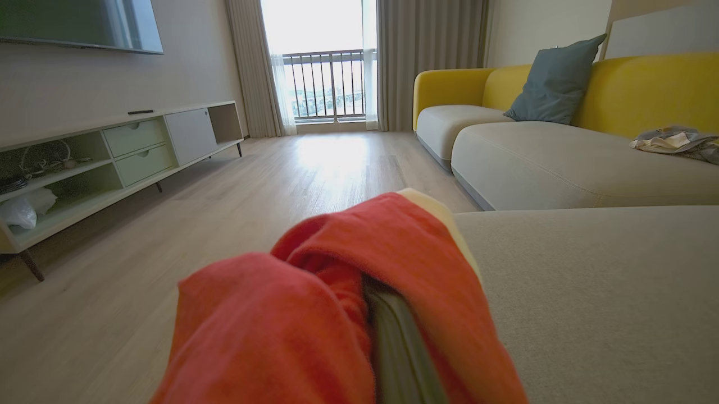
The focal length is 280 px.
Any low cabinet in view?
yes
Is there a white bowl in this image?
no
